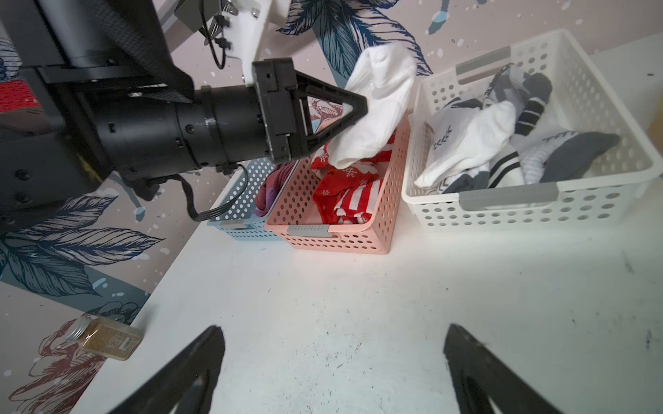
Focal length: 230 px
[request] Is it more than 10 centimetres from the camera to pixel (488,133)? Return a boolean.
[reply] True
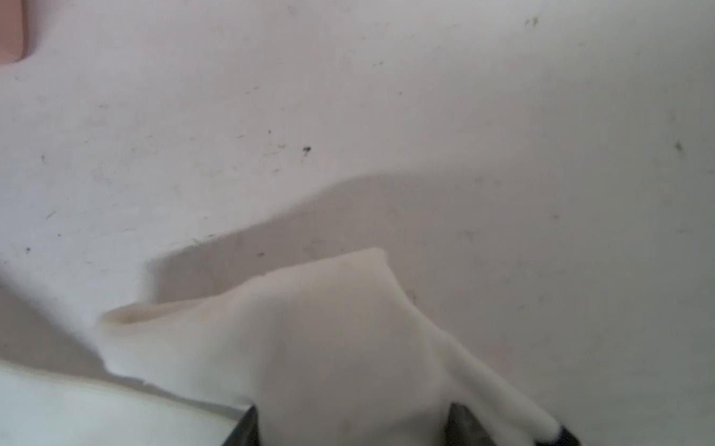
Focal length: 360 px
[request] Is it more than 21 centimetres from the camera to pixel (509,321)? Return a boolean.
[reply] False
